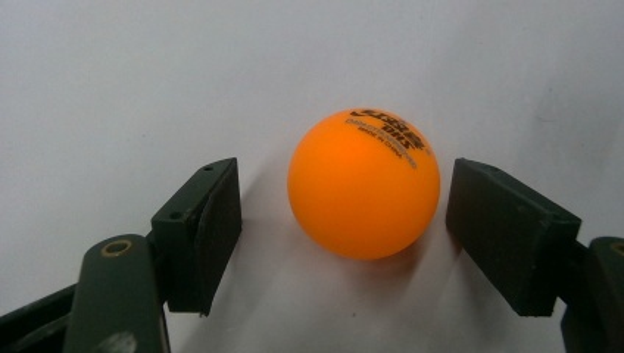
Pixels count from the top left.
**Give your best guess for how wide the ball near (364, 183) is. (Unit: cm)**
Around 3.7 cm, I'd say.

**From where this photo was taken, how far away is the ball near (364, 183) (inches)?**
Somewhere near 2.7 in.

